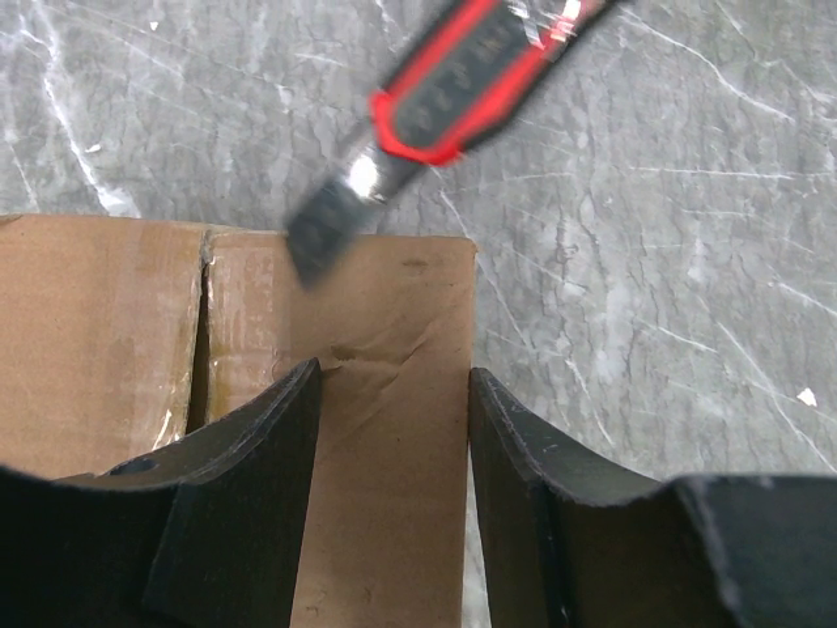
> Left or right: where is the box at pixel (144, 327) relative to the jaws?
left
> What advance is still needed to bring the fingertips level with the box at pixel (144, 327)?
0.8 cm
